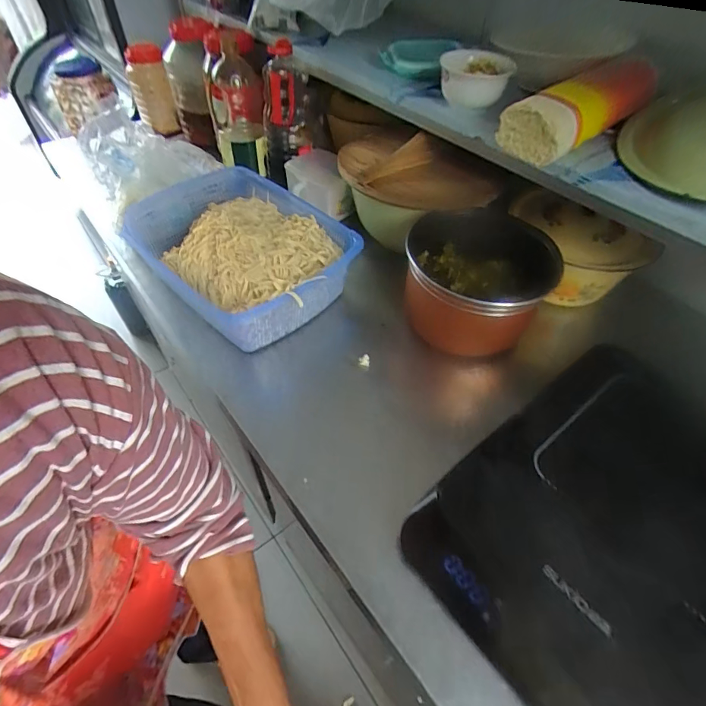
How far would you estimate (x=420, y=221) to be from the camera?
69.3cm

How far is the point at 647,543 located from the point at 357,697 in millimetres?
866

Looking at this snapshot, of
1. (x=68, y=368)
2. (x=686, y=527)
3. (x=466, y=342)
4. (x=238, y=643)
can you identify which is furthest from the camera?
(x=466, y=342)

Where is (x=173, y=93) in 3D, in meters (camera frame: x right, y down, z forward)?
(-0.423, -0.610, 0.994)

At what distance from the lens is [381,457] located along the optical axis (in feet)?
1.874

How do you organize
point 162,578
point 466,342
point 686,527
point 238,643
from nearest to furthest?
point 238,643 < point 686,527 < point 162,578 < point 466,342

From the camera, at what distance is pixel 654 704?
0.368 metres

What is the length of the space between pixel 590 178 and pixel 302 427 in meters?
0.500

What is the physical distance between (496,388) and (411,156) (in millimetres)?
409

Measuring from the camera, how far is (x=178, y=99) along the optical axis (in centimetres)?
100.8

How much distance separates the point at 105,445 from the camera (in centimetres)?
23.3

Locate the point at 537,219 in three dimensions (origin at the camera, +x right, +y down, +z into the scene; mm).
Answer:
(307, -222, 705)

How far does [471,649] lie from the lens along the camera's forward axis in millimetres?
428

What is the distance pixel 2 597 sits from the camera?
200mm

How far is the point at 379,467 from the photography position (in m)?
0.563

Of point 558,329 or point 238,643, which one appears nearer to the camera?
point 238,643

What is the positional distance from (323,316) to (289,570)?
0.718 meters

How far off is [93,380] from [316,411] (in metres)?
0.401

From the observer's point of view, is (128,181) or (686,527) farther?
(128,181)

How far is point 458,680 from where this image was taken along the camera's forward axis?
41.3 centimetres

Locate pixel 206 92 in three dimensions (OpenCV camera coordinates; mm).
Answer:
(-316, -563, 915)

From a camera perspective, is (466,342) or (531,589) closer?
(531,589)

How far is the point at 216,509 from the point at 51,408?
7.66 inches
